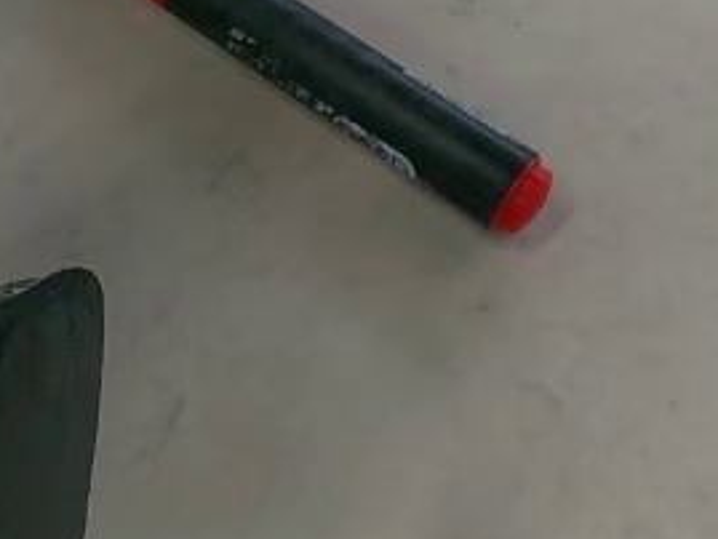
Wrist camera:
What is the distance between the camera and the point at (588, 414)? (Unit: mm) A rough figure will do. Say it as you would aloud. one hundred ninety-one millimetres
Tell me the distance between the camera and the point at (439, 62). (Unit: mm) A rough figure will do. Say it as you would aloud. two hundred fourteen millimetres
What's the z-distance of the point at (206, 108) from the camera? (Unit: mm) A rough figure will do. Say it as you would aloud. two hundred eight millimetres
